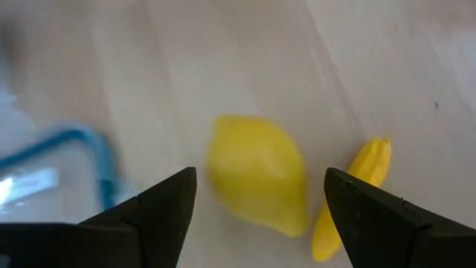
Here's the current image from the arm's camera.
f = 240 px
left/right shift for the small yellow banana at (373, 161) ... 1.9 inches right
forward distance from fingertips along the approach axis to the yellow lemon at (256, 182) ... 0.4 inches
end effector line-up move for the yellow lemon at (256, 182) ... 0.1 inches left, 0.3 inches down
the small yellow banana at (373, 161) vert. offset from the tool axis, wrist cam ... 0.3 inches up
